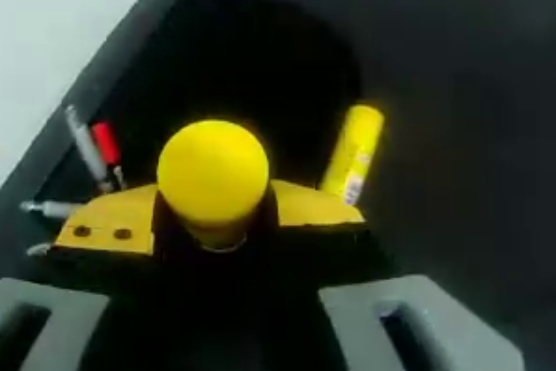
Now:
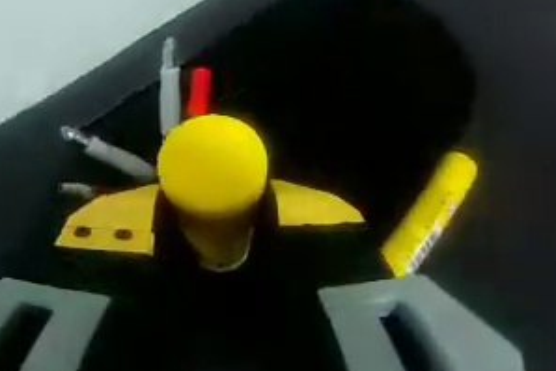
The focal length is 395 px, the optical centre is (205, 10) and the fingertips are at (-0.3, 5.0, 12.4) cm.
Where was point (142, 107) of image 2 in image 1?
[73, 160]
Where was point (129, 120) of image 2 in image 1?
[68, 173]
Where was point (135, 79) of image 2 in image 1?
[62, 146]
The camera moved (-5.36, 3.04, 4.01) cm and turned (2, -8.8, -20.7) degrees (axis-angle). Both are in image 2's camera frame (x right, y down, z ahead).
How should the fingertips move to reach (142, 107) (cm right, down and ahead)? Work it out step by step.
Same point in image 1: (73, 160)
Lens distortion: too large to triangulate
Estimated depth ≈ 21.5 cm
Right of the camera = (x - centre x) · depth / focal length = (142 - 205) · 21.5 / 395 = -3.4 cm
Down from the camera = (y - centre y) · depth / focal length = (107 - 10) · 21.5 / 395 = 5.3 cm
From the fingertips = (right, down, depth) - fingertips = (-3.4, 5.3, 21.5) - (-0.3, 5.0, 12.4) = (-3.1, 0.3, 9.1) cm
If I closed now, would that point be between the fingertips? no
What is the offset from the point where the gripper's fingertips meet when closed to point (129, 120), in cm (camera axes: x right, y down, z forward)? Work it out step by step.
Same point in image 1: (68, 173)
Lens distortion: too large to triangulate
Estimated depth ≈ 21.0 cm
Right of the camera ≈ -4.2 cm
Down from the camera ≈ 6.1 cm
From the fingertips = (right, down, depth) - fingertips = (-4.2, 6.1, 21.0) - (-0.3, 5.0, 12.4) = (-3.9, 1.1, 8.6) cm
If I closed now, would that point be between the fingertips? no
